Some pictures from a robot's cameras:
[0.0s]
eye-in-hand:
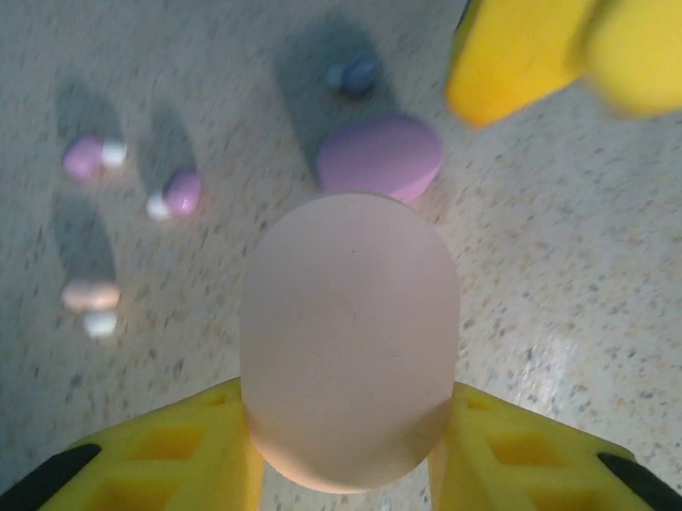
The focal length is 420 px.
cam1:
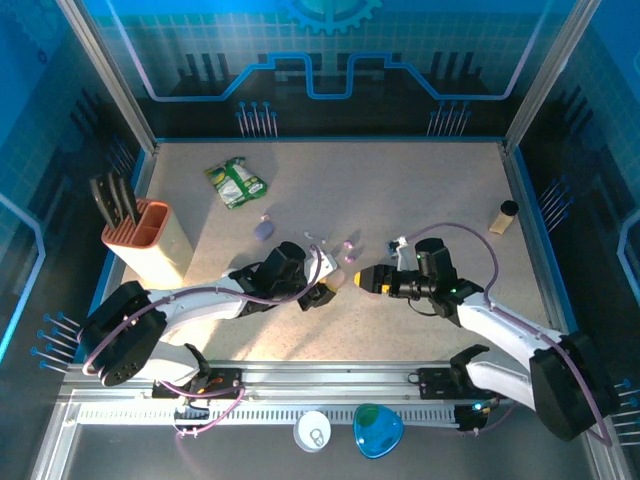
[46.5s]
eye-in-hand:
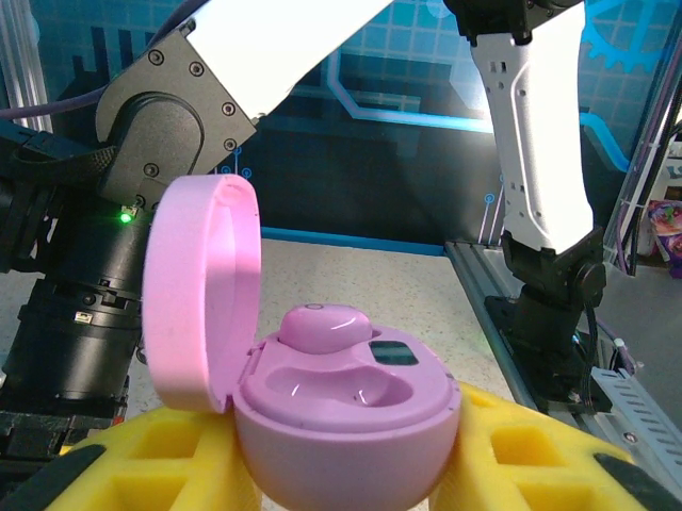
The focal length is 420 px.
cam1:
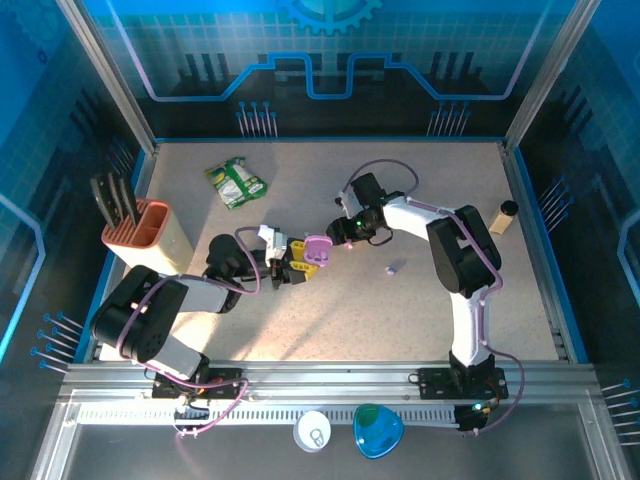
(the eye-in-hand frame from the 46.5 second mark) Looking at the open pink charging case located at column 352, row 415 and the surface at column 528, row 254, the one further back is the surface at column 528, row 254.
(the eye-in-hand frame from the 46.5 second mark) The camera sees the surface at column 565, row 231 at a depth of 363 millimeters.
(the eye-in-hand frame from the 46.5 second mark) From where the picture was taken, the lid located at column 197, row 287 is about 52 millimeters away.
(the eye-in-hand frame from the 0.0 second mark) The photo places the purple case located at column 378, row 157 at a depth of 181 millimeters.
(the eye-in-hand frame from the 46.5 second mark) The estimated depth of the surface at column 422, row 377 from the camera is 70 millimeters.
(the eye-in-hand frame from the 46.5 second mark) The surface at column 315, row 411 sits 58 millimeters from the camera.
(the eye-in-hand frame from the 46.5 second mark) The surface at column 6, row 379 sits 198 millimeters from the camera.
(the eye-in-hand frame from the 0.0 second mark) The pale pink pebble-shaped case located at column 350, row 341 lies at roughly 72 millimeters from the camera.
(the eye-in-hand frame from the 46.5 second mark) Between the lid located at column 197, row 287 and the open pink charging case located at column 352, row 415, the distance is 27 millimeters.
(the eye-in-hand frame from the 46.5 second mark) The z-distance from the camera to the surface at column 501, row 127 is 332 millimeters.
